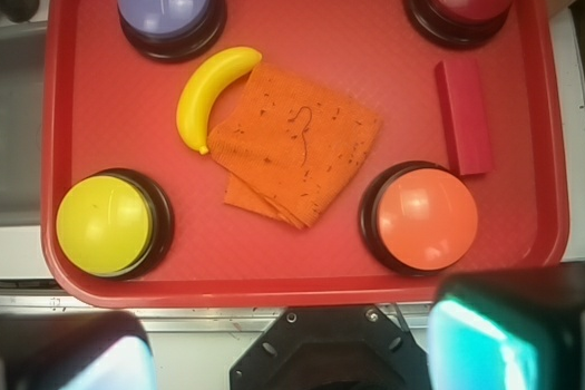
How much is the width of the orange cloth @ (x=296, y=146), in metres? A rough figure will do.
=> Around 0.11 metres, I'd say.
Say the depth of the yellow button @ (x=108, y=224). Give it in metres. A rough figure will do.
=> 0.25 metres, roughly.
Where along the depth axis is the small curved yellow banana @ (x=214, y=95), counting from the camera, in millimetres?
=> It's roughly 277 millimetres from the lens.
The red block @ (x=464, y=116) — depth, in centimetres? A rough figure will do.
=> Somewhere near 28 centimetres.
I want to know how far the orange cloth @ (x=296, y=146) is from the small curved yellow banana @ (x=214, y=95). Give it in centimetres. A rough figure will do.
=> approx 7 centimetres
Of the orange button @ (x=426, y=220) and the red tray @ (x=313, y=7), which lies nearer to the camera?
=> The orange button, by the look of it.
